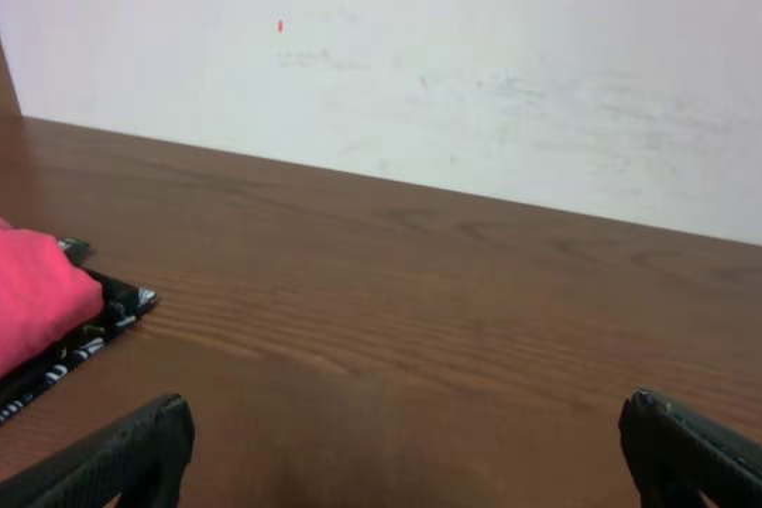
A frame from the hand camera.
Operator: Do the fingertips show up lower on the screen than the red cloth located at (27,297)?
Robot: yes
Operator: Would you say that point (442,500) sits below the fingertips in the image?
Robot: yes
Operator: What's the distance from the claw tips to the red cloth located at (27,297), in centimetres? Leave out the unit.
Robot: 25.3
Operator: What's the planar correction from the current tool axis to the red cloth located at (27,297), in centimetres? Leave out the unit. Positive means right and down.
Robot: [-20.4, 5.6]
